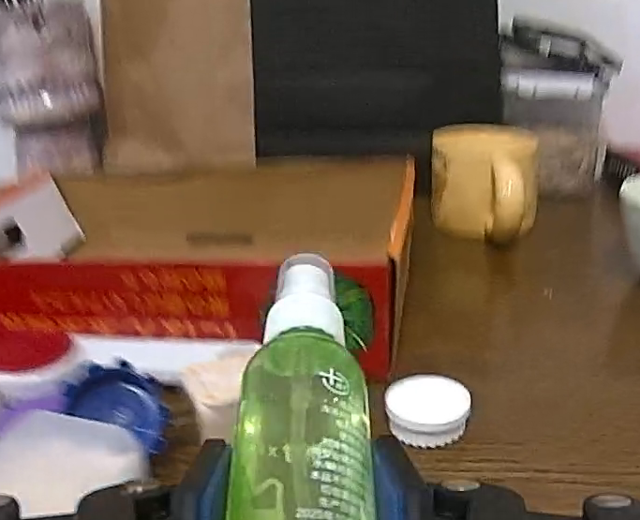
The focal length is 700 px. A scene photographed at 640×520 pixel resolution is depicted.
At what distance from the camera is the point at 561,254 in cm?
54.6

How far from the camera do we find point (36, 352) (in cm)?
36.9

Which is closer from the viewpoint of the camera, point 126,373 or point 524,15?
point 126,373

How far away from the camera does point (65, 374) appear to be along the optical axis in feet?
1.176

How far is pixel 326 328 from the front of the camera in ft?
0.548

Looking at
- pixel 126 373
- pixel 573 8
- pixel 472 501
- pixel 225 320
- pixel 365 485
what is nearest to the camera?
pixel 472 501

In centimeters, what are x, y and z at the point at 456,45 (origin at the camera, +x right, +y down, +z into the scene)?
(13.5, -21.3, 66.0)

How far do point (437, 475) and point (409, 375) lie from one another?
8.9cm

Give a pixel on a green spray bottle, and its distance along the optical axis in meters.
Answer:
(304, 458), 0.126 meters

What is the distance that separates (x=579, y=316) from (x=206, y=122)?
1.603ft

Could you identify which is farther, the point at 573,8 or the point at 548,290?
the point at 573,8

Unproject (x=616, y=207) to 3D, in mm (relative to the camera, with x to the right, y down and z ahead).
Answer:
(297, -55, 657)

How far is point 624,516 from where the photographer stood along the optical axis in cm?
8.4

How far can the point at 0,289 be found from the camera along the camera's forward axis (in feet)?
1.295

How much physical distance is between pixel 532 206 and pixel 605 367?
0.232 metres

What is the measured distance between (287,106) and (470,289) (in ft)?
1.075

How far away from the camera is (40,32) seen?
737mm

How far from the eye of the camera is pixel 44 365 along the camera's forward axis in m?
0.357
